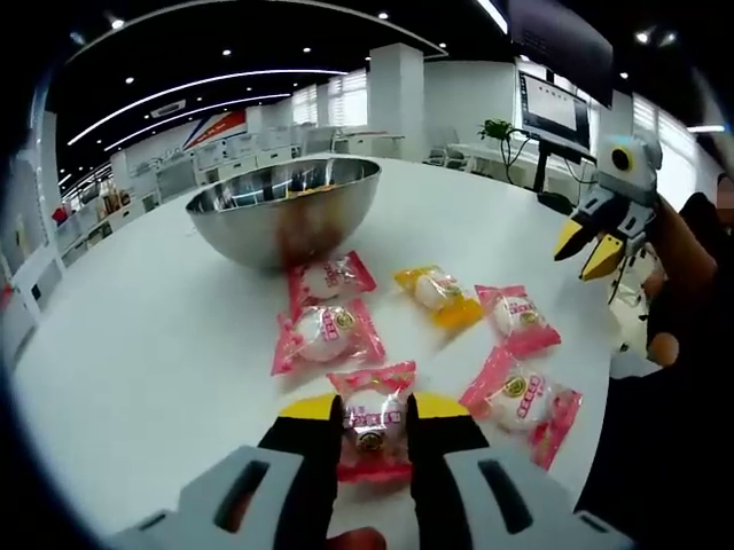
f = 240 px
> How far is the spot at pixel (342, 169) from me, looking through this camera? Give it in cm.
27.0 cm
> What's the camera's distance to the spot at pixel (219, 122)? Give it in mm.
5046 mm
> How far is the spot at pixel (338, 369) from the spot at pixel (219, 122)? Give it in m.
8.345 m
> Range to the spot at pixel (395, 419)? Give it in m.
0.093 m
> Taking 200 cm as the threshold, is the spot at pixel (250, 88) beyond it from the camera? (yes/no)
yes
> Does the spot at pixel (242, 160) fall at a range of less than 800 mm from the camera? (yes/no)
no
